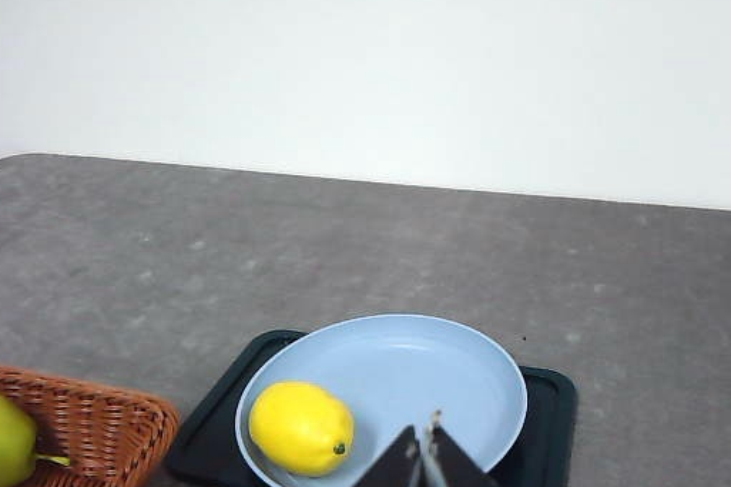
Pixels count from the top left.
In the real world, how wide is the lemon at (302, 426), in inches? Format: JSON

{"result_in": 3}

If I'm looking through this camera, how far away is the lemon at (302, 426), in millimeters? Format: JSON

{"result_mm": 389}

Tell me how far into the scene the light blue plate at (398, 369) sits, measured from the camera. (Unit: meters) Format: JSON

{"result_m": 0.50}

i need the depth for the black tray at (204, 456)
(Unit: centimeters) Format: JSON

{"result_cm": 44}

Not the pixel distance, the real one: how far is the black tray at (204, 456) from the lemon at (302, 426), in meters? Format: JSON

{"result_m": 0.10}

